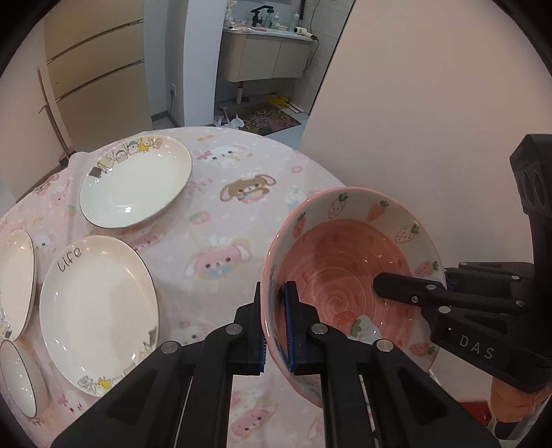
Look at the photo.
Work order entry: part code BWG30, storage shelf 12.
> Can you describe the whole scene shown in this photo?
A black gripper holds a pink bowl with a strawberry pattern above a table covered with a cloth printed with cartoon animals. Several white dishes are set out on the left side of the table. Behind it are drawers and a doorway leading to a room with a sink.
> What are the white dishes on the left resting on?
A cartoon-print tablecloth
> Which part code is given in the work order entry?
The part code is BWG30.
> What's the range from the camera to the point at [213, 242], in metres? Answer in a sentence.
The depth of the point at [213, 242] is 0.275 m.
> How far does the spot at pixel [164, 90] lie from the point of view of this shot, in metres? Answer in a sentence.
Measured from the camera, the spot at pixel [164, 90] is 1.252 m away.
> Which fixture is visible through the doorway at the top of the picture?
It is a white sink or washbasin unit.
